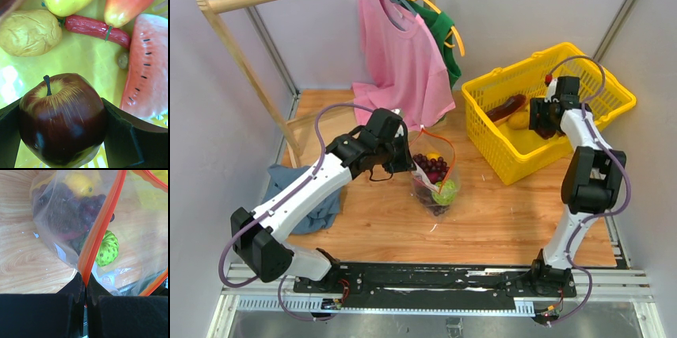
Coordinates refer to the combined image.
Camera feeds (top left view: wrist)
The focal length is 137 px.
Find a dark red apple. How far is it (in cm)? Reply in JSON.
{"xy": [63, 119], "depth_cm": 9.0}
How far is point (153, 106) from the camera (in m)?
0.194
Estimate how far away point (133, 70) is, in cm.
19.8
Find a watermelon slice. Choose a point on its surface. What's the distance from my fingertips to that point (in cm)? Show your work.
Where the fingertips would meet: pixel (63, 101), depth ≈ 14.9 cm
Watermelon slice: pixel (154, 67), depth ≈ 18.5 cm
Forward = object depth − fingertip depth = 18.5 − 14.9 = 3.6 cm
Right of the fingertips ≈ 12.3 cm
Down from the fingertips ≈ -4.2 cm
Straight-line distance = √(forward² + right² + down²) = √(3.6² + 12.3² + (-4.2)²) = 13.5 cm
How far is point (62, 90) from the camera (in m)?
0.106
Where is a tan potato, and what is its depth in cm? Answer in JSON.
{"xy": [29, 33], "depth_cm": 16.8}
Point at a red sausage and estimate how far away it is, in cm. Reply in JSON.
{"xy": [96, 27], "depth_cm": 19.4}
